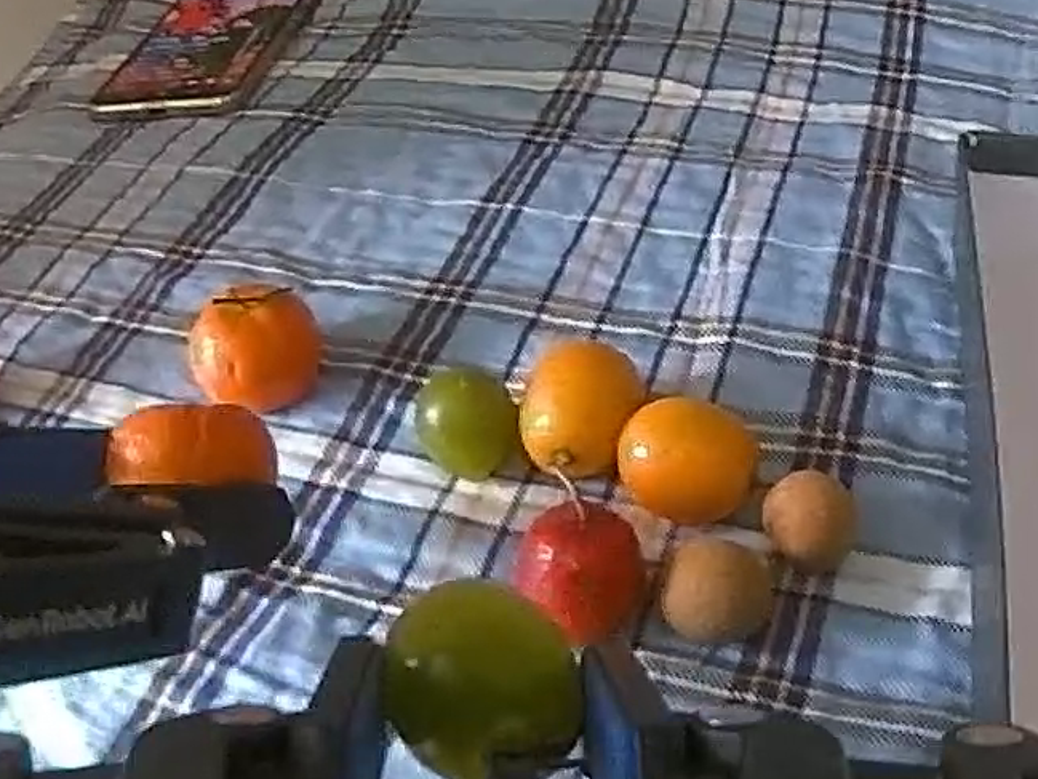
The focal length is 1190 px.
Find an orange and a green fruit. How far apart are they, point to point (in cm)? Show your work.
Orange: pixel (682, 455), depth ≈ 28.3 cm
Green fruit: pixel (477, 664), depth ≈ 13.6 cm
Gap in the image plane ≈ 5.2 cm
Depth gap = 28.3 - 13.6 = 14.7 cm
Straight-line distance = √(gap in the image plane² + depth gap²) = √(5.2² + 14.7²) = 15.6 cm
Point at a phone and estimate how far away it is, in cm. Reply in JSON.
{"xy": [219, 35], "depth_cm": 55.2}
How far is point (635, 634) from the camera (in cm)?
26.8
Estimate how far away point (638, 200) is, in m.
0.407
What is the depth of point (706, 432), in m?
0.284
